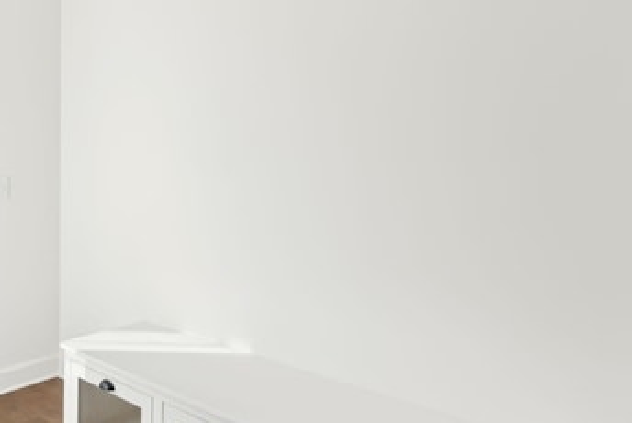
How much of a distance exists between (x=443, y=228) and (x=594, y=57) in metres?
0.60

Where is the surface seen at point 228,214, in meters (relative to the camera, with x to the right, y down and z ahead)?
(-0.38, 0.01, 2.16)

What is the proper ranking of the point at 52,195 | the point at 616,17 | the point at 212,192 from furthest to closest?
1. the point at 52,195
2. the point at 212,192
3. the point at 616,17

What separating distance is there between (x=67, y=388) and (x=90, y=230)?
90cm

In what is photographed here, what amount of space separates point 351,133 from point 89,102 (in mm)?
1604

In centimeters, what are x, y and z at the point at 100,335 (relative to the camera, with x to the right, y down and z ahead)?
(-96, 55, 220)

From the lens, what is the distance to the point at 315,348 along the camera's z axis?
1986 mm

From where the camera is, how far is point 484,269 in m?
1.66

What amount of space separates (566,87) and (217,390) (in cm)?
138

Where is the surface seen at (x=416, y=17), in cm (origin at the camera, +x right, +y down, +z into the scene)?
(30, -62, 171)

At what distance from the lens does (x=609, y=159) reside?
148 centimetres

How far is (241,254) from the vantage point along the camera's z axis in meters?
2.14

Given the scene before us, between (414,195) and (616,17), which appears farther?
(414,195)

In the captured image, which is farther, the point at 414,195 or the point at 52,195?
the point at 52,195

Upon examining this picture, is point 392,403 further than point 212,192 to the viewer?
No

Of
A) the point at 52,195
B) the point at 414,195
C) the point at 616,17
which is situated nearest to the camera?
the point at 616,17

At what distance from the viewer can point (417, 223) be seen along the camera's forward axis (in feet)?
5.75

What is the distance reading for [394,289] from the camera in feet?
5.94

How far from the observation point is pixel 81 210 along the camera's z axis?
2730mm

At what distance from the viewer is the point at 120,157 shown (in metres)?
2.52

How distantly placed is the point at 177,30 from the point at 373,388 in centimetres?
168

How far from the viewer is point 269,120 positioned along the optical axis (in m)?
2.02

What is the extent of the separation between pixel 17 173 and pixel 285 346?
5.78 feet
